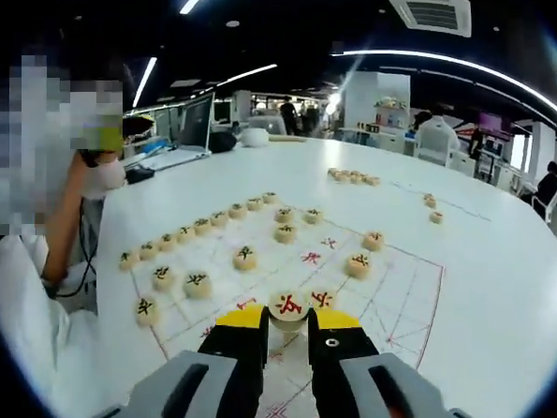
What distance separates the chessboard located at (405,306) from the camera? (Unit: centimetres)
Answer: 13
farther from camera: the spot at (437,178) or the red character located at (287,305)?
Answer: spot at (437,178)
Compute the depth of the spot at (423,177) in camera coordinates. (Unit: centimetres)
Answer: 50
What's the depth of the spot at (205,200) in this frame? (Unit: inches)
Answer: 14
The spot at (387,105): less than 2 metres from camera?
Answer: No
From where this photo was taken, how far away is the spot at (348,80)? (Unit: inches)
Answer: 162
